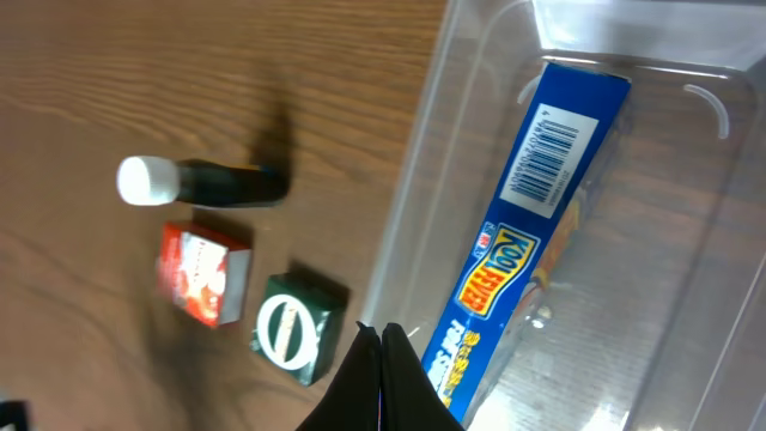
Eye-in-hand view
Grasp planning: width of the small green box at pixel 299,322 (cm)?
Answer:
The width across the small green box at pixel 299,322 works out to 6.5cm.
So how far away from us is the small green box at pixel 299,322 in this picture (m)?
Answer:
The small green box at pixel 299,322 sits 0.283m from the camera.
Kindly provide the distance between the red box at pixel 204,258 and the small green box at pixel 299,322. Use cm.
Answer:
distance from the red box at pixel 204,258 to the small green box at pixel 299,322 is roughly 10.4cm
